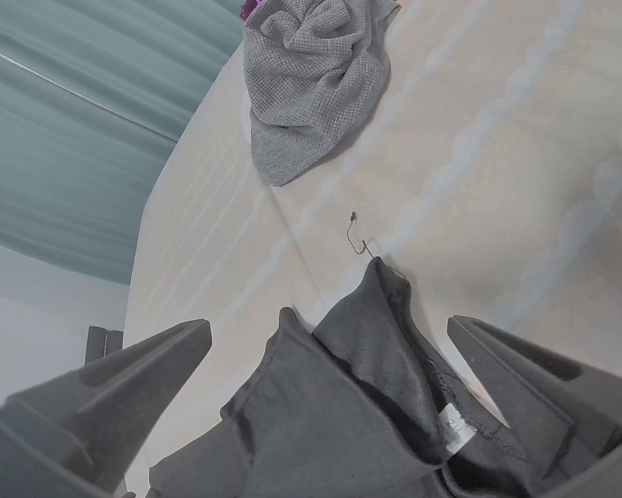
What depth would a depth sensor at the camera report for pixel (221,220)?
Maybe 37.3 centimetres.
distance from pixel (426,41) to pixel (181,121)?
About 150.8 centimetres, straight-line.
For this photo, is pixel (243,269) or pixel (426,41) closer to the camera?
Pixel (426,41) is nearer the lens.
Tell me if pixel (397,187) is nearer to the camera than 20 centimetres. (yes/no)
Yes
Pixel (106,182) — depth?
Looks like 141.6 centimetres.
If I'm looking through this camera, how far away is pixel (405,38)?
18.2 centimetres, roughly.
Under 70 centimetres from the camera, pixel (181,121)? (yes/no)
No
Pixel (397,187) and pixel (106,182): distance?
192.5 centimetres or so.
